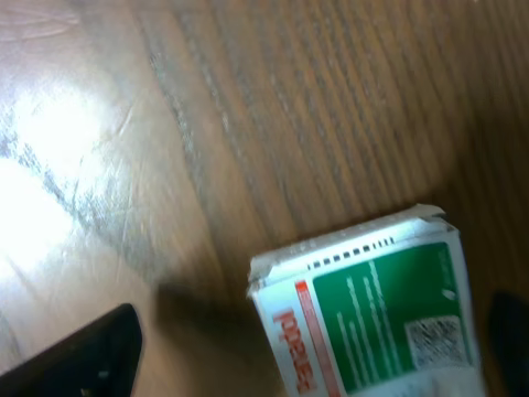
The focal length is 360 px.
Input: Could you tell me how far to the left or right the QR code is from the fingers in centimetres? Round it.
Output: right by 3
